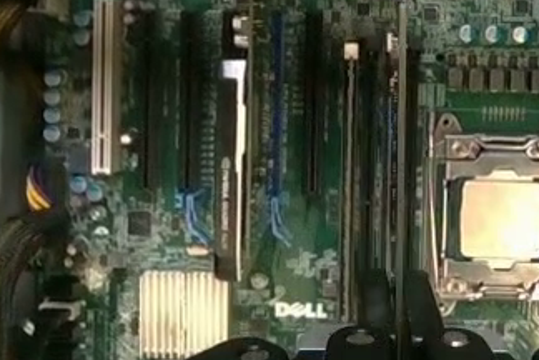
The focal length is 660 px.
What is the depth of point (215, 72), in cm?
32.6
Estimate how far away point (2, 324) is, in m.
0.251
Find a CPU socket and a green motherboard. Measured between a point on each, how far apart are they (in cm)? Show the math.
CPU socket: pixel (501, 197), depth ≈ 32.4 cm
Green motherboard: pixel (380, 35), depth ≈ 31.9 cm
Difference across the image ≈ 10.0 cm
Depth difference = 32.4 - 31.9 = 0.5 cm
Distance = √(difference across the image² + depth difference²) = √(10.0² + 0.5²) = 10.0 cm
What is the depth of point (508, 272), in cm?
32.7
